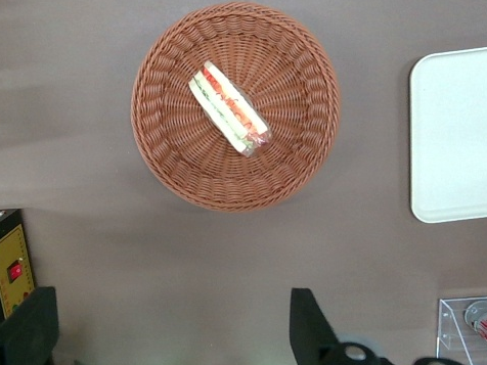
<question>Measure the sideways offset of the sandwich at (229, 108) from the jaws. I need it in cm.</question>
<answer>The side-to-side move that centers the gripper on the sandwich at (229, 108) is 4.4 cm to the right.</answer>
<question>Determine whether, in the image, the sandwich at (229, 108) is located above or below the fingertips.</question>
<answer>In the image, the sandwich at (229, 108) is above the fingertips.</answer>
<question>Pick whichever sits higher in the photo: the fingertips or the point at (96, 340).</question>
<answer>The fingertips are higher in the photo.</answer>
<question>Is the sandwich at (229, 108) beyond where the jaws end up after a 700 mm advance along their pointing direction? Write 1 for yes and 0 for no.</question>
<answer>0</answer>
